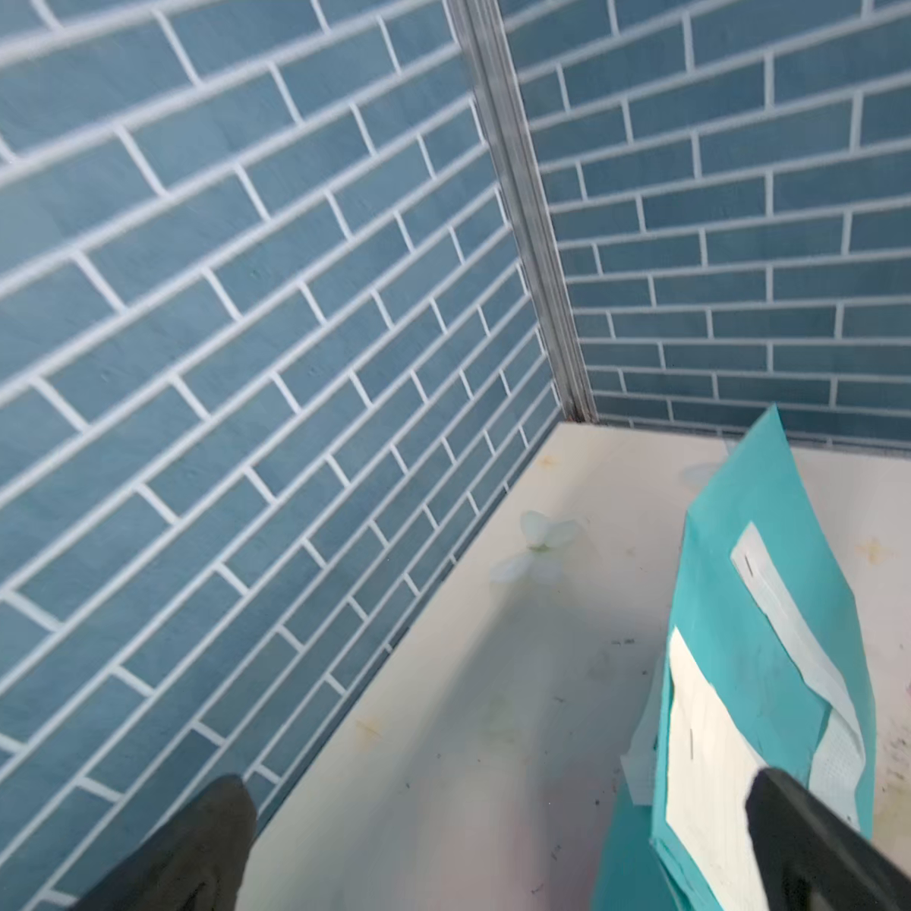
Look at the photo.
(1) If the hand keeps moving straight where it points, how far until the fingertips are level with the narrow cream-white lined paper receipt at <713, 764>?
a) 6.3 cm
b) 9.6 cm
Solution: a)
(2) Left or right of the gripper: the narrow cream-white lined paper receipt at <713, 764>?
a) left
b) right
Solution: b)
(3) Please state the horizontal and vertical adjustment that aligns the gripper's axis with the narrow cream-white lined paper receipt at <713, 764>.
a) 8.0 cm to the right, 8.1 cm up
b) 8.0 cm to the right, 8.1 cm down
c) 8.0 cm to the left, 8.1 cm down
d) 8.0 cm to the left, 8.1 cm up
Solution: b)
